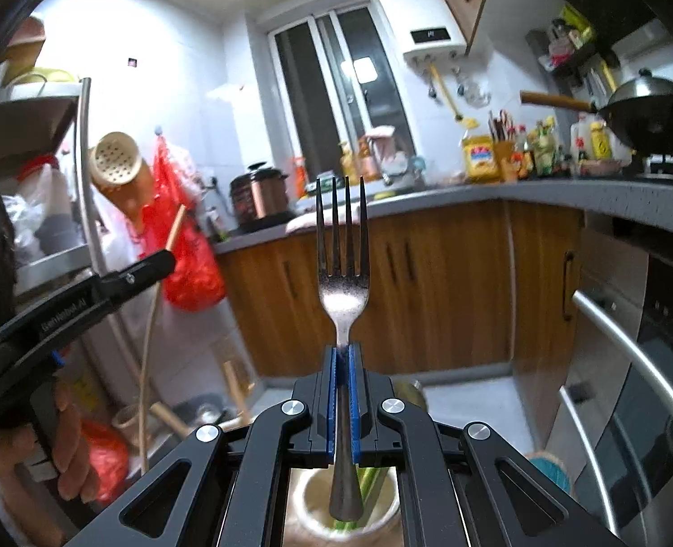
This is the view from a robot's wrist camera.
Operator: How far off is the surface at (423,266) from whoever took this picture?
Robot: 92.8 centimetres
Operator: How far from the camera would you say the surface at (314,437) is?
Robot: 6.9 centimetres
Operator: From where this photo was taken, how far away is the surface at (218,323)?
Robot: 114.4 centimetres
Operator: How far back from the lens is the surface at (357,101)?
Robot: 145.3 centimetres
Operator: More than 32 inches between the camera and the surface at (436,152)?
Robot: Yep
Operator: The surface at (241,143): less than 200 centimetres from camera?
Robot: Yep
